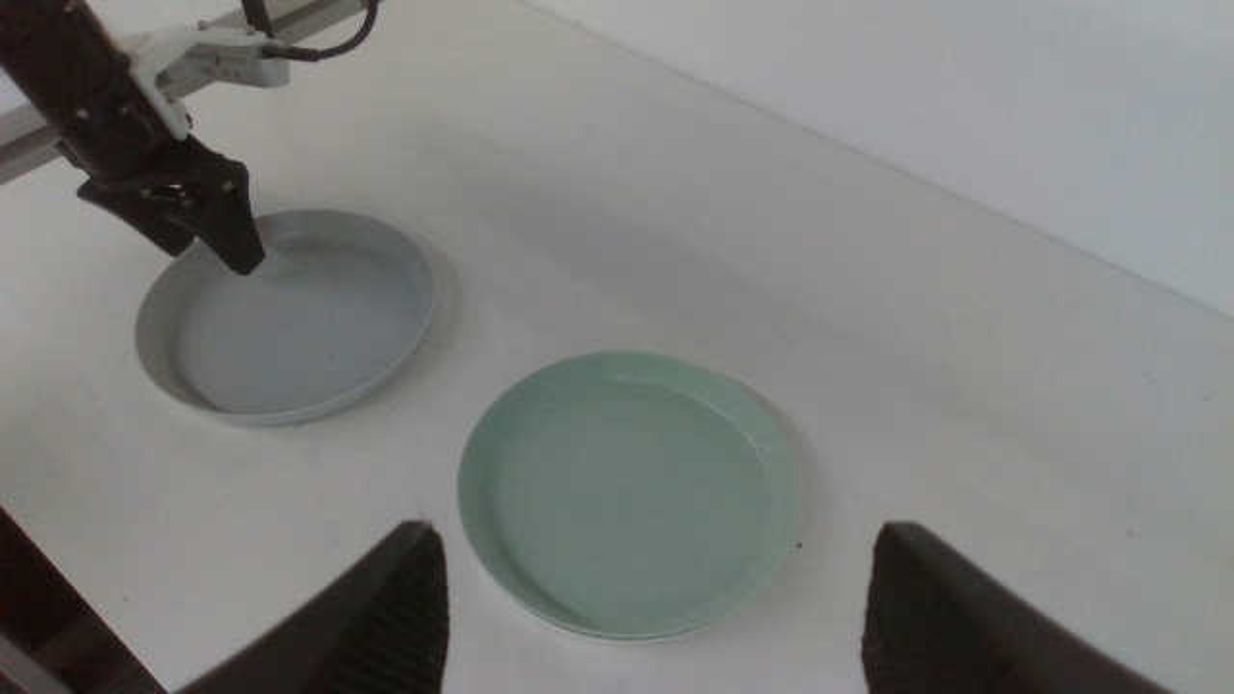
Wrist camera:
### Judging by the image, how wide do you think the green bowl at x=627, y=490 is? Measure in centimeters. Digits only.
18.7

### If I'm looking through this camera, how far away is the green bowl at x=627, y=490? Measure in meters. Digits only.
0.488

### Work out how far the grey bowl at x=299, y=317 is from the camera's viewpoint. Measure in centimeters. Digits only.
57.6

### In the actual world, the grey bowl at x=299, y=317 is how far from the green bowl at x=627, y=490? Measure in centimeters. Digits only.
25.2

